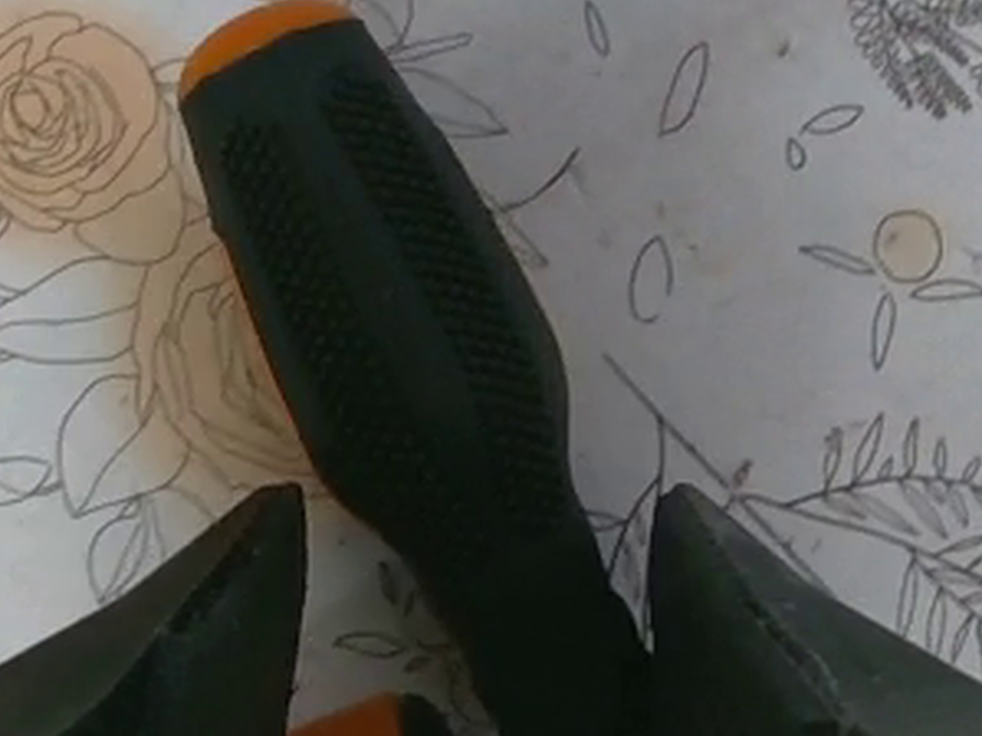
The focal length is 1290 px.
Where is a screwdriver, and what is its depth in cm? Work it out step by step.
Location: (395, 336)
Edge pixels: (318, 477), (563, 366)
Size in the image = √((563 − 318)² + (477 − 366)²) = 269 px
Real size ≈ 2.9 cm
Distance = focal length × real size ÷ size in the image = 1290 × 2.9 ÷ 269 = 13.9 cm
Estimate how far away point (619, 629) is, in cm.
14.1
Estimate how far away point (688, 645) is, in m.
0.113
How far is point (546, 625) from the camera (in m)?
0.137
